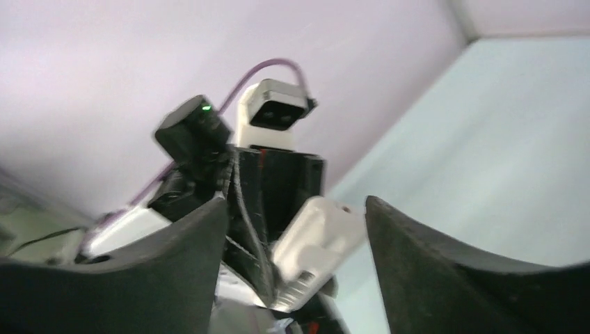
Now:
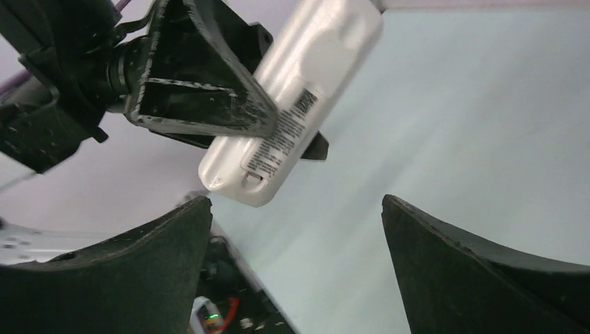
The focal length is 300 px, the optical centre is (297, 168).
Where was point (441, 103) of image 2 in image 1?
[534, 151]
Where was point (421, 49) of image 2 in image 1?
[519, 84]
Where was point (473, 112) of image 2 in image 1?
[572, 166]
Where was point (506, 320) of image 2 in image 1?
on the gripper
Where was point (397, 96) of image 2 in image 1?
[485, 139]
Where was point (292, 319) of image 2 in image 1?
out of view
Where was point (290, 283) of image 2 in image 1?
[362, 319]
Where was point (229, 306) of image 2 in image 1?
[310, 329]
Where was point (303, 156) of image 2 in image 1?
moved
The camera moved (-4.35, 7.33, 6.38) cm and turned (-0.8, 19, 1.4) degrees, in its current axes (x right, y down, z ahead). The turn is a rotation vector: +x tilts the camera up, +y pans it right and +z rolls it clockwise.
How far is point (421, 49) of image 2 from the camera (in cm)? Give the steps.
Match in image 1: (519, 84)
Lens distortion: small
With the camera's turn undone = (519, 84) rotated by (0.8, -19, -1.4) degrees = (390, 90)
Shift in y = 90 − 49 = 41 px
Pixels from centre = 90 − 168 = -78 px
Depth = (focal length × move down − pixels from centre × move ahead) ÷ shift = (300 × 7.33 − (-78) × 6.38) ÷ 41 = (2199 − (-497.64)) ÷ 41 = 2696.64 ÷ 41 = 65.8 cm
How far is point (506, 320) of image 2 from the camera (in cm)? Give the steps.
Match in image 1: it moves with the camera, so can't triangulate
Depth by eye ≈ 6.3 cm
